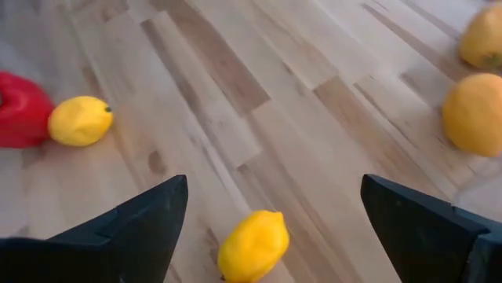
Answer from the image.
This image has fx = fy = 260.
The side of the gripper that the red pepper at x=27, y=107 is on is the left.
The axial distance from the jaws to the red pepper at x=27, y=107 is 17.3 centimeters.
